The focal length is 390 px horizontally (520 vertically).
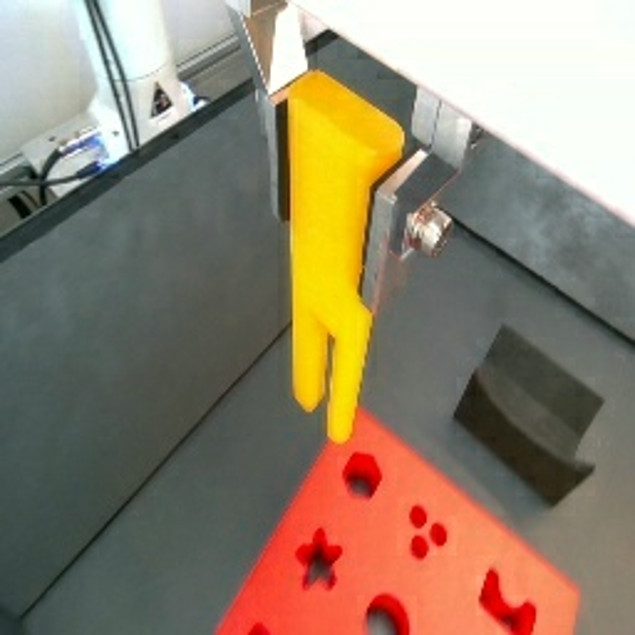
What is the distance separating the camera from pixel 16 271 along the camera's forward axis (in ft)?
1.139

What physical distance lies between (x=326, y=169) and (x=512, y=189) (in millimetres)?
532

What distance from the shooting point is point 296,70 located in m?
0.127

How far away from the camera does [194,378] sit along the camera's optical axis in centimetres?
43.9

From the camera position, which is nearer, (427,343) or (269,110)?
(269,110)

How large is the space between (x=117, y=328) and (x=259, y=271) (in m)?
0.167

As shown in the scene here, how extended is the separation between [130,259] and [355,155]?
347mm

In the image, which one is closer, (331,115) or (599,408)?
(331,115)

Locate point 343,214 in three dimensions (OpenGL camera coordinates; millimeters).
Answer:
(11, 27, -132)

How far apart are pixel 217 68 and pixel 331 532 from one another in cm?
87.1

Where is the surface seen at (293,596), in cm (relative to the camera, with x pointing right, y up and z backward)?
(-1.3, -17.2, -32.1)

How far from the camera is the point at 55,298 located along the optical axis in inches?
14.33

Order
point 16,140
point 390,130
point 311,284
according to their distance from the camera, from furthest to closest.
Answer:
point 16,140 → point 311,284 → point 390,130

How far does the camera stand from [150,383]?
0.412m

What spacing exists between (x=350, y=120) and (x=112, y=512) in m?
0.398

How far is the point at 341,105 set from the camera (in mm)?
122

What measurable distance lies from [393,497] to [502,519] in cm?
13.1

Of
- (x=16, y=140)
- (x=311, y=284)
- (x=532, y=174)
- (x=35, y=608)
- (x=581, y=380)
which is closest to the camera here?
(x=311, y=284)

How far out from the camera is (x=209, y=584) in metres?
0.369

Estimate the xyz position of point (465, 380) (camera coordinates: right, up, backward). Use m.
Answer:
(0.190, -0.056, -0.476)

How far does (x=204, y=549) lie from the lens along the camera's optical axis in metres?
0.384

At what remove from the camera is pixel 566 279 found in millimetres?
526
